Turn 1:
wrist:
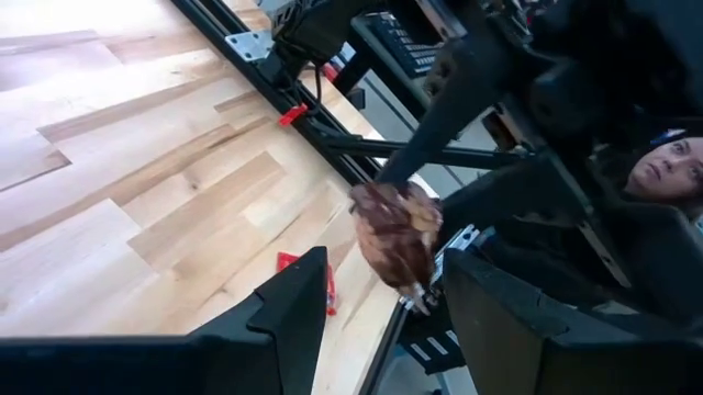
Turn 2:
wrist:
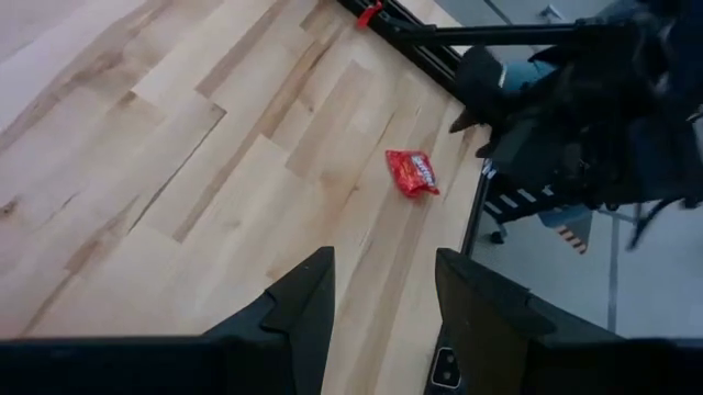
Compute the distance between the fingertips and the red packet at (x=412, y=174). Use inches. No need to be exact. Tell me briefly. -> That's about 16 inches.
